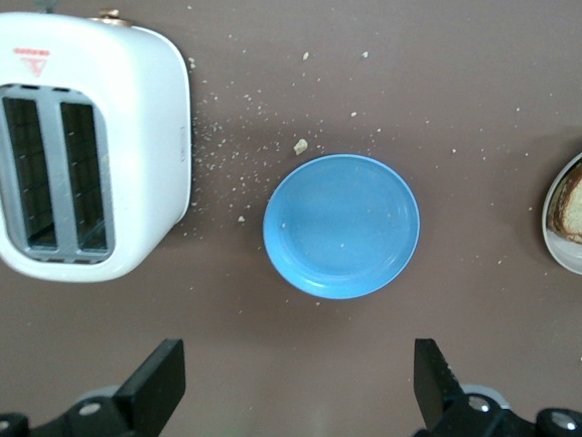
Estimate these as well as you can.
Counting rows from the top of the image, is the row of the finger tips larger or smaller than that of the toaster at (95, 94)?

Larger

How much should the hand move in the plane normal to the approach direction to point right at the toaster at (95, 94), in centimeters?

Left 16.4 cm and up 13.0 cm

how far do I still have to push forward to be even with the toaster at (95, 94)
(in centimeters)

About 13.9 cm

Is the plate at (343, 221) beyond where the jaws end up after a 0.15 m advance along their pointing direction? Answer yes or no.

Yes

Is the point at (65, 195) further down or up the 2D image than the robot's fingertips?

Up

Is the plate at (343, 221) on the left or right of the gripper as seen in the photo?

Right

